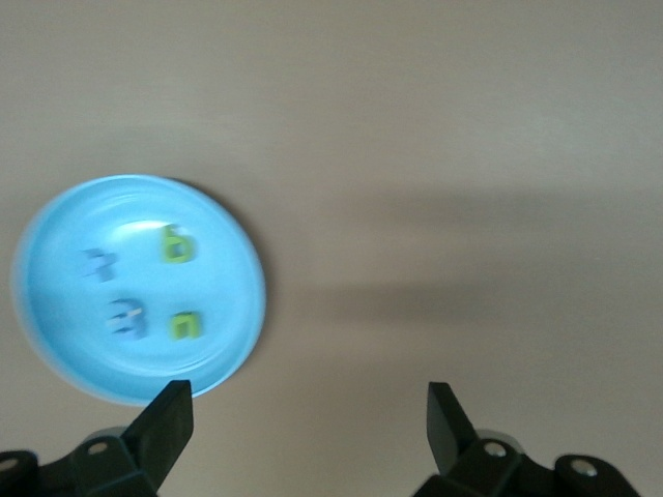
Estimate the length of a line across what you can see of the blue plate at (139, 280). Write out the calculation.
Physical size ~ 19.9 cm
Opposite edges: (139, 175), (139, 403)
Size in the image = 403 - 175 = 228 px
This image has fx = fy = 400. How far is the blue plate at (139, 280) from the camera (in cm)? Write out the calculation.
Distance from the camera = focal length * physical size / size in the image = 400 * 19.9 / 228 = 34.9 cm
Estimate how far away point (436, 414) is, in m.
0.136
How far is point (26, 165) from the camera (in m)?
0.331
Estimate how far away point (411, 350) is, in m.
0.379
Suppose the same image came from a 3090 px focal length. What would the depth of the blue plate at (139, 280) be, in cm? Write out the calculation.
Distance from the camera = focal length * physical size / size in the image = 3090 * 19.9 / 228 = 269.7 cm
